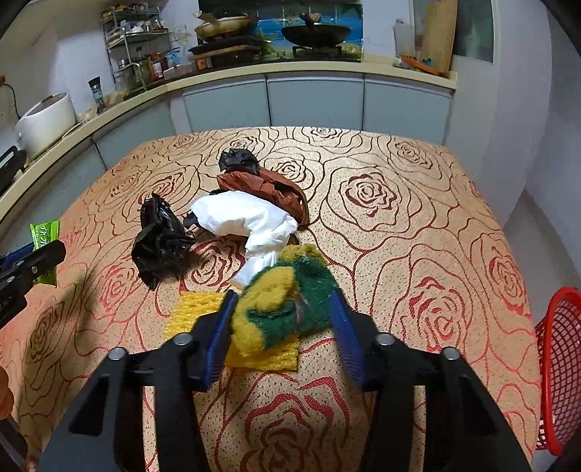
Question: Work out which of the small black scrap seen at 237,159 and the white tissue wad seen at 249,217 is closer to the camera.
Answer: The white tissue wad

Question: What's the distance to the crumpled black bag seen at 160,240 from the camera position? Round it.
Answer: ~15 cm

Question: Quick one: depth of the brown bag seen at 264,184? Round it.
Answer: ~17 cm

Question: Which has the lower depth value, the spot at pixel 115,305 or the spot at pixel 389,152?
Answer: The spot at pixel 115,305

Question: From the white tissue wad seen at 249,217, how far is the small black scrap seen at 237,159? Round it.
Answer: ~7 cm

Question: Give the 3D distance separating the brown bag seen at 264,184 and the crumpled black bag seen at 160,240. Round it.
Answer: ~9 cm

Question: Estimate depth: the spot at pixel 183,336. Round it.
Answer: ~7 cm

